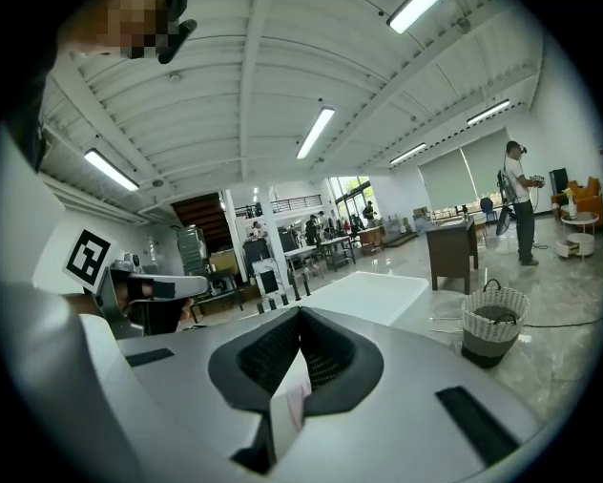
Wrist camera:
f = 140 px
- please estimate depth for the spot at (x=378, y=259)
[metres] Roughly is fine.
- That's 3.49 metres.
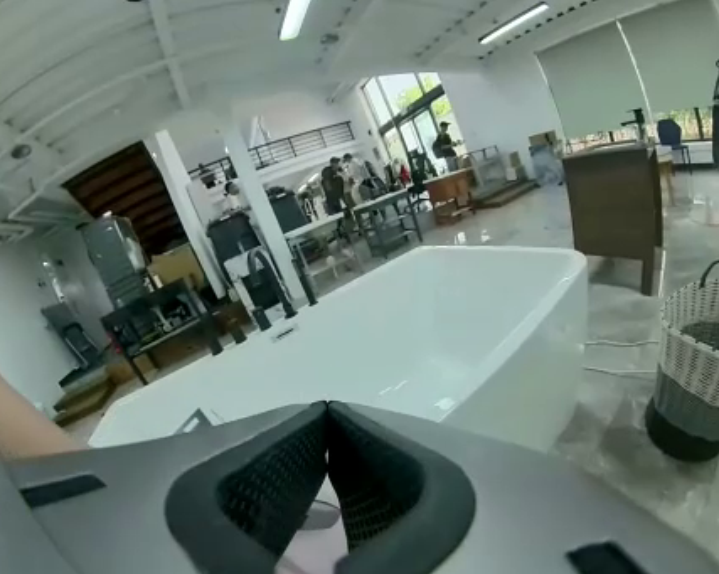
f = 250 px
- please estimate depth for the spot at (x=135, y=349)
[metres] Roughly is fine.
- That's 2.26 metres.
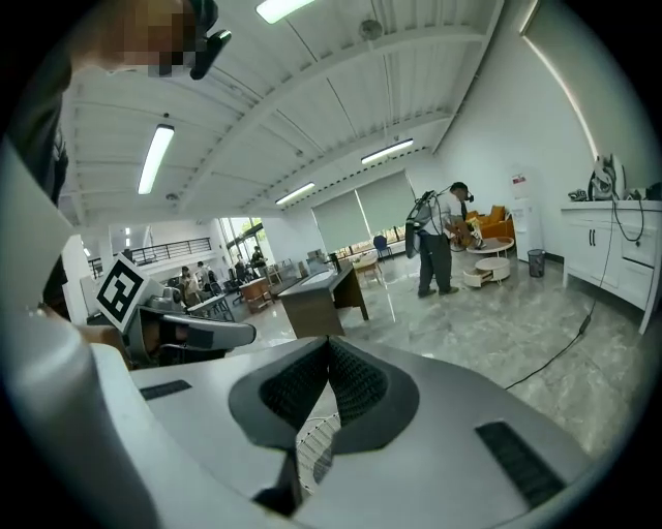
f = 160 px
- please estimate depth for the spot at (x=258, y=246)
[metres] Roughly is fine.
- That's 4.58 metres.
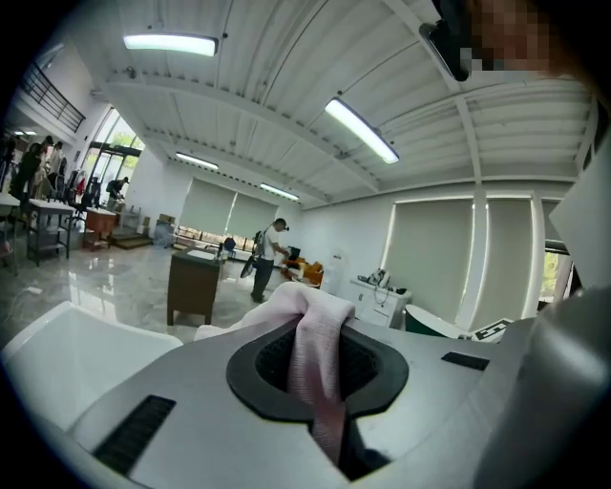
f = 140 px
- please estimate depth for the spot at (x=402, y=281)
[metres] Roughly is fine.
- That's 2.42 metres.
